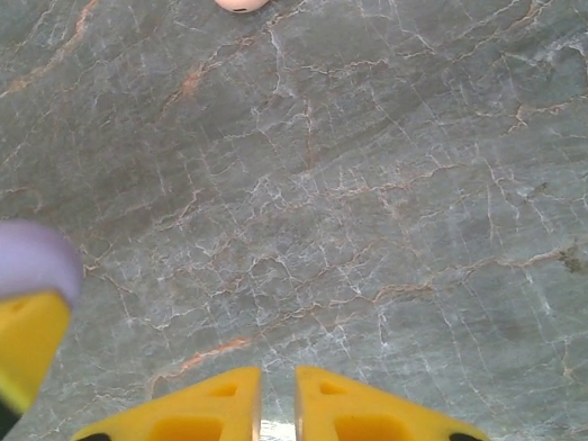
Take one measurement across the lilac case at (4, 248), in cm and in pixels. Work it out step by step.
Real size ≈ 2.8 cm
Edge pixels: (4, 221), (6, 297)
Size in pixels = √((6 − 4)² + (297 − 221)²) = 76 px
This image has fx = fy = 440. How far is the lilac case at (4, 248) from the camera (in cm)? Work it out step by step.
Distance = focal length × real size ÷ size in pixels = 440 × 2.8 ÷ 76 = 16.2 cm
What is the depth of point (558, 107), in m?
0.206
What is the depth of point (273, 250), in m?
0.260
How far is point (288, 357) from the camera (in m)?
0.254
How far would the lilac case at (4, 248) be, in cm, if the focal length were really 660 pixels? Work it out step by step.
Distance = focal length × real size ÷ size in pixels = 660 × 2.8 ÷ 76 = 24.3 cm
